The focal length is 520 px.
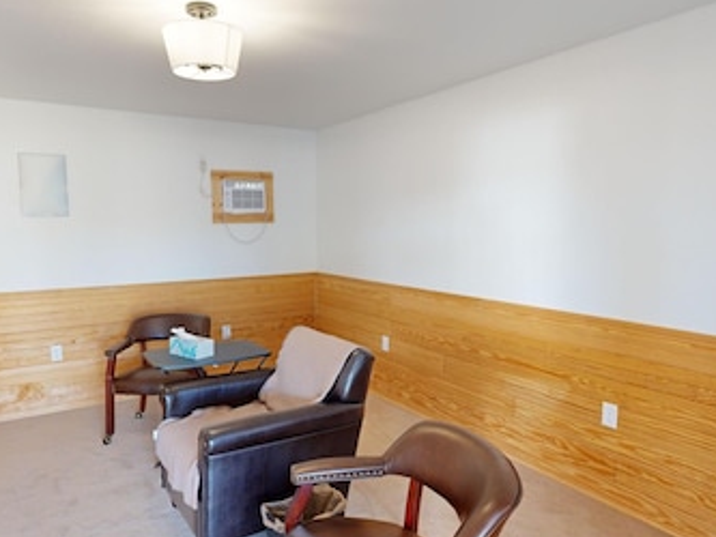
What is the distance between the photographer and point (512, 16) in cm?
227

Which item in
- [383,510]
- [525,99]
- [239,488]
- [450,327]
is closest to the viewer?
[239,488]

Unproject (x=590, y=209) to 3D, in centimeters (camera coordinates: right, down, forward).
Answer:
(118, -30, 270)

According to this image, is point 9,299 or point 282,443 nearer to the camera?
point 282,443

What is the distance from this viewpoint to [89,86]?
321 cm

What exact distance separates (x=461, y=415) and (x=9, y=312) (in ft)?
10.6

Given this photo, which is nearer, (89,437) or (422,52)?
(422,52)

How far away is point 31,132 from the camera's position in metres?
3.56

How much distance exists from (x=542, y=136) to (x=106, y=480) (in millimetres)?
3043

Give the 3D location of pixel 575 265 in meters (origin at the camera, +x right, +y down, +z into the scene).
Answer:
(1.13, -0.02, 2.78)

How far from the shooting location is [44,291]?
12.1 ft

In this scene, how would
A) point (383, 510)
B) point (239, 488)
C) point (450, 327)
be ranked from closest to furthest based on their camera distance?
point (239, 488), point (383, 510), point (450, 327)

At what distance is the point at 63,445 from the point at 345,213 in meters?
2.76

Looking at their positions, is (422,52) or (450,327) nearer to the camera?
(422,52)

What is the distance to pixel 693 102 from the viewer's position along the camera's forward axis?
2301mm

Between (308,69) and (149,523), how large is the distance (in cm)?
251

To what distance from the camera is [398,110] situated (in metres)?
3.90

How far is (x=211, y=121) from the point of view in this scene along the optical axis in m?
4.31

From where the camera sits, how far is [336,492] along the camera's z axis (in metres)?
2.10

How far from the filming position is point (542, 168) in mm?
2914

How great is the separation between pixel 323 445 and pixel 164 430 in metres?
0.81

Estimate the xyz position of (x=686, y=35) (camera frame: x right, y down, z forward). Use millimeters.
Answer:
(1404, -1002, 2300)

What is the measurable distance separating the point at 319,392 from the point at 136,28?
1.85 metres
